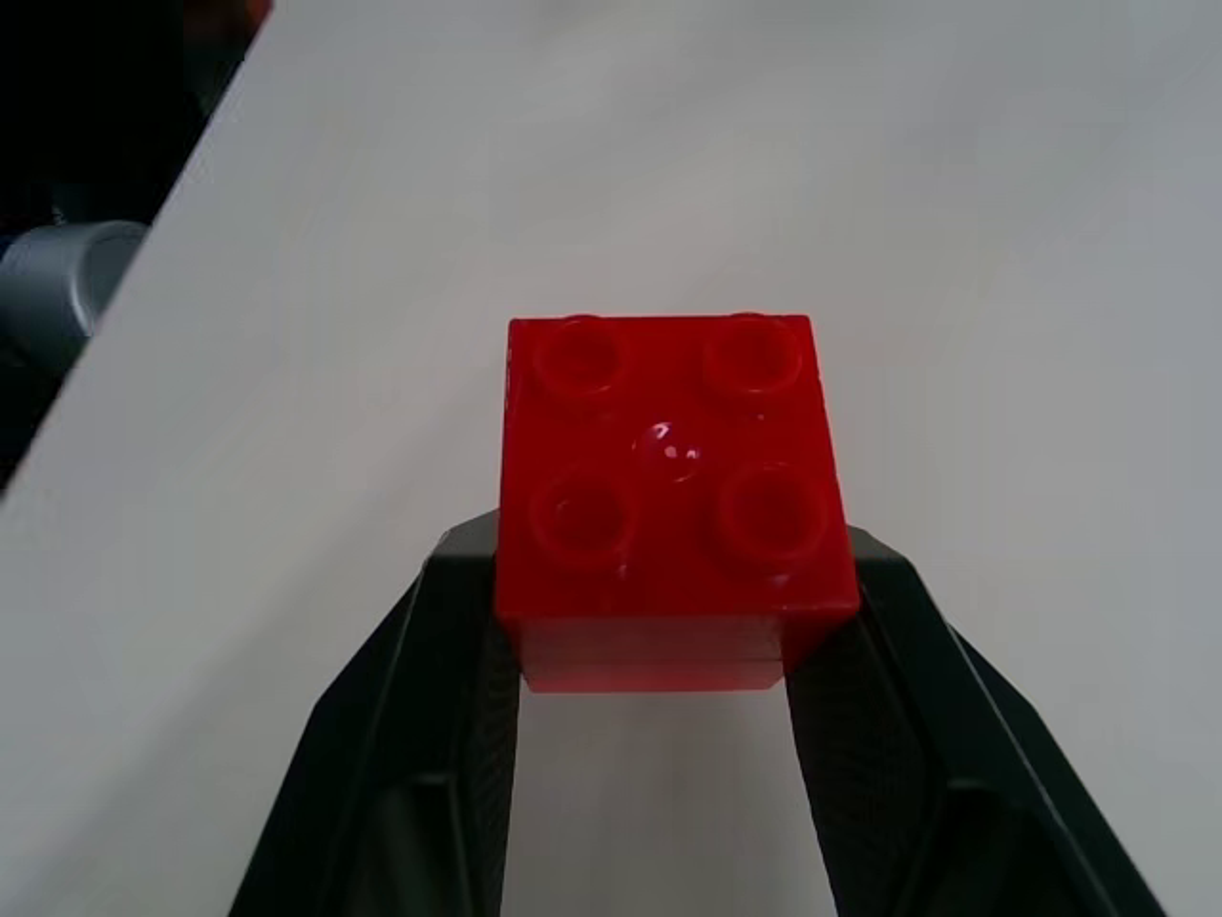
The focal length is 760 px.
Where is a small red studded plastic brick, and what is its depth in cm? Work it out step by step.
Position in the image: (676, 558)
Opposite edges: (501, 505), (839, 501)
Apparent size = sqrt((839 - 501)^2 + (505 - 501)^2) = 338 px
Actual size: about 3.2 cm
Distance from the camera = focal length * actual size / apparent size = 760 * 3.2 / 338 = 7.2 cm
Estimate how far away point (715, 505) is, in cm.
7.0
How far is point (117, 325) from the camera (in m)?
0.175
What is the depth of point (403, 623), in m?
0.069
